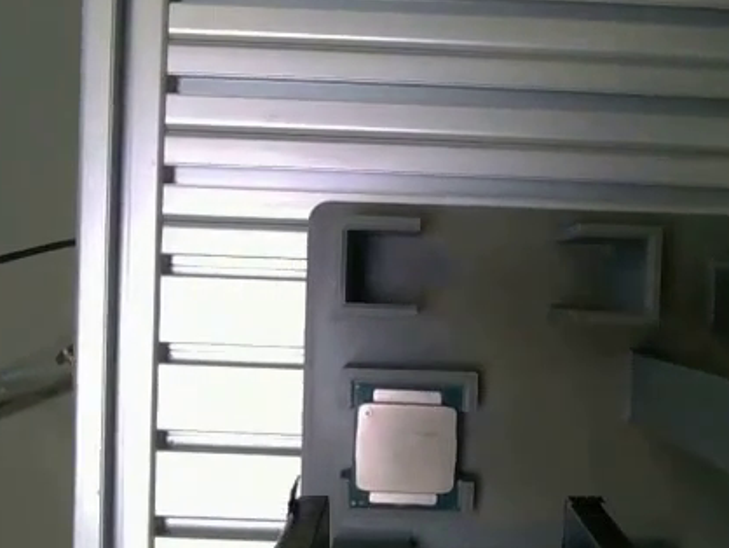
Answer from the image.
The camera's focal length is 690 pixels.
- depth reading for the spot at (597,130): 30.6 cm.
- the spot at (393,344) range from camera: 30.0 cm.
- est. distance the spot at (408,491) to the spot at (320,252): 10.9 cm.
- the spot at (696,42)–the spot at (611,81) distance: 4.2 cm.
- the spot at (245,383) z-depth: 31.1 cm.
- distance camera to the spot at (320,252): 30.2 cm.
